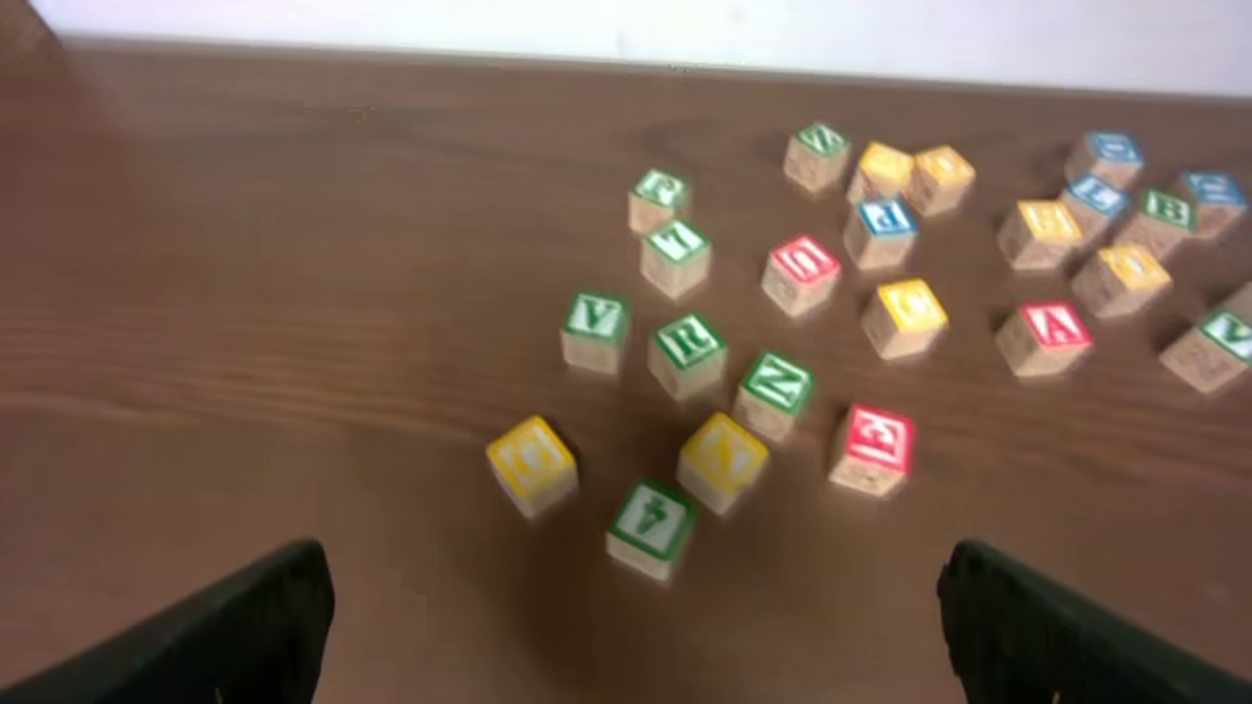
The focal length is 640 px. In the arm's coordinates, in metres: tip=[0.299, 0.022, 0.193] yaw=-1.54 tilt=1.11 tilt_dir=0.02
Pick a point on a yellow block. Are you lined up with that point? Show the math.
Yellow block: at (910, 302)
Spot straight below the gripper: below the picture
Gap right in the picture ≈ 0.157 m
Gap up in the picture ≈ 0.203 m
Picture right, in the arm's axes = (cos(yaw), sin(yaw)) = (cos(-1.54), sin(-1.54)) = (0.031, -1.000)
Picture up, in the arm's axes = (-sin(yaw), cos(yaw)) = (1.000, 0.031)
Move = gap right × picture right + gap up × picture up = 0.157 × (0.031, -1.000) + 0.203 × (1.000, 0.031) = (0.208, -0.151) m
Goal = tip + move = (0.299, 0.022) + (0.208, -0.151) = (0.507, -0.129) m
Length of the move = √(0.208² + (-0.151)²) = 0.257 m
Lined up (within 0.02 m)? 0.257 ≥ 0.02, so no
